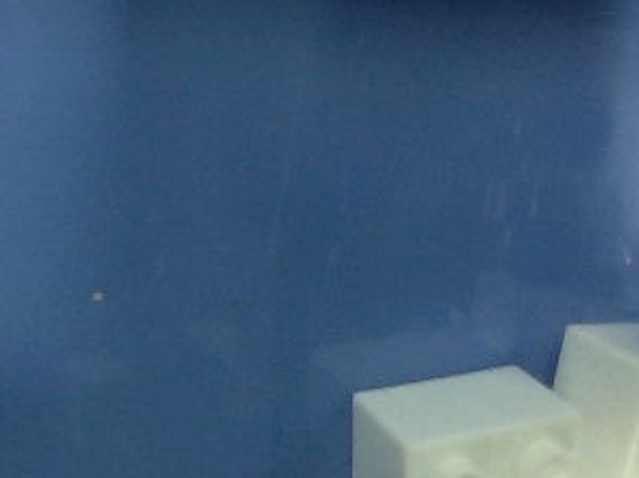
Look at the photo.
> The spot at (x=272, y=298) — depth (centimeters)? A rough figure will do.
16cm.
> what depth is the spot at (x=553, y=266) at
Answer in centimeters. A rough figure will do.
18cm.
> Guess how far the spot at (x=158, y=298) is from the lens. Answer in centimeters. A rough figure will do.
15cm.
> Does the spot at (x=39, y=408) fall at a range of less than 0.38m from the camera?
Yes.
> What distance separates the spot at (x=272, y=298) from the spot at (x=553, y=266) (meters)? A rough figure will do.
0.05m.
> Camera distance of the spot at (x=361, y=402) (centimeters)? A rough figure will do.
17cm.
